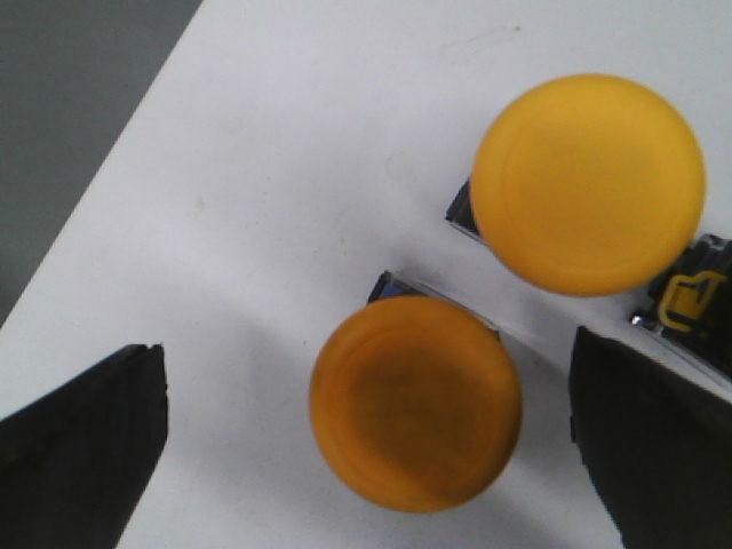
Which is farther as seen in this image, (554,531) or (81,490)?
(554,531)

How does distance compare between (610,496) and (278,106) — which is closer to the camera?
(610,496)

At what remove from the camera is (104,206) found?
7.38 inches

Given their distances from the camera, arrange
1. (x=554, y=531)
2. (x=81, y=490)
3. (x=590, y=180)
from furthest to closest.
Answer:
1. (x=554, y=531)
2. (x=590, y=180)
3. (x=81, y=490)

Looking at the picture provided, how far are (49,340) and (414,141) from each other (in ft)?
0.453

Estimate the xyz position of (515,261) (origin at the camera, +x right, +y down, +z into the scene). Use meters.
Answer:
(0.026, 0.002, 0.099)

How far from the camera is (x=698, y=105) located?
0.165 m

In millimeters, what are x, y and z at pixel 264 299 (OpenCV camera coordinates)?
(-33, 16, 181)

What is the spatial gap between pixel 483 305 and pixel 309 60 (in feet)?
0.312

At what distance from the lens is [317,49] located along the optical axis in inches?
7.07

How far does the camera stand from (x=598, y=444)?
9.3 centimetres

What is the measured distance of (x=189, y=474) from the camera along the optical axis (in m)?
0.184

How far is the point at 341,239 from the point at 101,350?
3.48 inches

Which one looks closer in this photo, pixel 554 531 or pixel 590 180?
pixel 590 180

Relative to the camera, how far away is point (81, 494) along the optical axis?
74mm

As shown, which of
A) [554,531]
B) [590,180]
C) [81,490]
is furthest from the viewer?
[554,531]

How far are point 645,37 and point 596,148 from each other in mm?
95

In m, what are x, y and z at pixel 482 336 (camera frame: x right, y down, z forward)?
(0.020, 0.016, 0.100)

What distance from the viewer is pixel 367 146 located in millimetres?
177

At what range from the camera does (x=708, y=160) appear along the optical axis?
0.542ft

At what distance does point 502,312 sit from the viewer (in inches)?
6.77

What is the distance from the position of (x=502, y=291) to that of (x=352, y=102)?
7.5 cm
